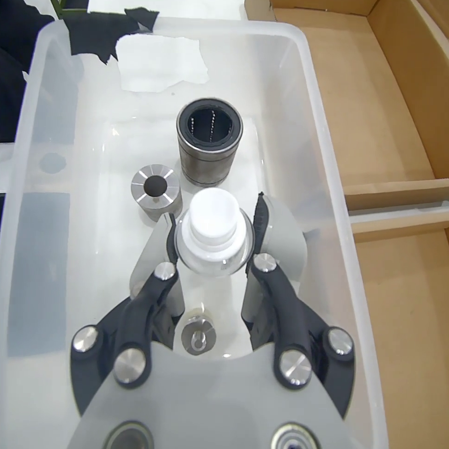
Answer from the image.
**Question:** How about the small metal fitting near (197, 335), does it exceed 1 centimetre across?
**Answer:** Yep

